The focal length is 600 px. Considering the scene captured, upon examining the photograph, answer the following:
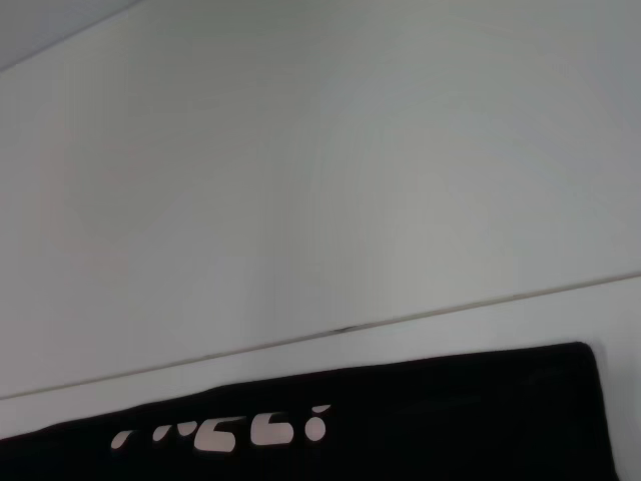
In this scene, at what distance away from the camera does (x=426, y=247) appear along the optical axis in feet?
1.360

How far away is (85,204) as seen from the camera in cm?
65.2

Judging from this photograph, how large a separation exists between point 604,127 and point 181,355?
34.0cm

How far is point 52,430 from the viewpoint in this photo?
45.9cm

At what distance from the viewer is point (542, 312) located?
0.352m

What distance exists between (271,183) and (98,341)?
199 millimetres

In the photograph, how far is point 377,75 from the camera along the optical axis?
0.542 m

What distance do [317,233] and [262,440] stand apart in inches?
6.42

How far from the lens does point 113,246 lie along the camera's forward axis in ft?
1.921

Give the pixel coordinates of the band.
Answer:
(402, 421)

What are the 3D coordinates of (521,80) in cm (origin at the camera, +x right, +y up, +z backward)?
(14.6, 12.1, -46.0)

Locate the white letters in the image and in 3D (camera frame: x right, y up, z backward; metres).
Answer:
[213,439], at (-0.072, -0.126, -0.388)

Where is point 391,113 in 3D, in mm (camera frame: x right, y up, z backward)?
(53, 107, -506)

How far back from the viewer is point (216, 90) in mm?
655

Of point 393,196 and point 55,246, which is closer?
point 393,196

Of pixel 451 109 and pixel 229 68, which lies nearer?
pixel 451 109

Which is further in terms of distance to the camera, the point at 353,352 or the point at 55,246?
the point at 55,246

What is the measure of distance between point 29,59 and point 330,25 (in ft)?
1.941

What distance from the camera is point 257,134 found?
1.891ft
